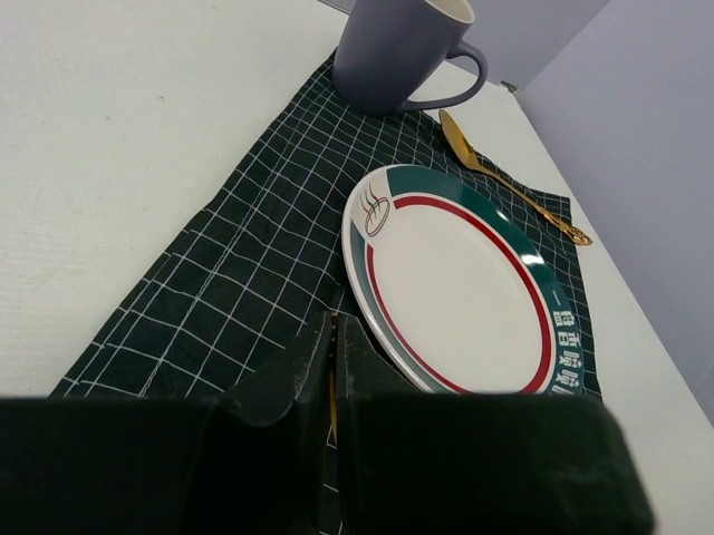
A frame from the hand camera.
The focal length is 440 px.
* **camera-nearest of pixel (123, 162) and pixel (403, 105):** Pixel (123, 162).
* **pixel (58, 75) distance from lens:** 22.5 cm.
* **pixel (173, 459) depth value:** 3.7 cm.
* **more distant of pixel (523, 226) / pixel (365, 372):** Pixel (523, 226).
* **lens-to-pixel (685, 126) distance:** 49.5 cm.
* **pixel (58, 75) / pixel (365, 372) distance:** 24.0 cm.
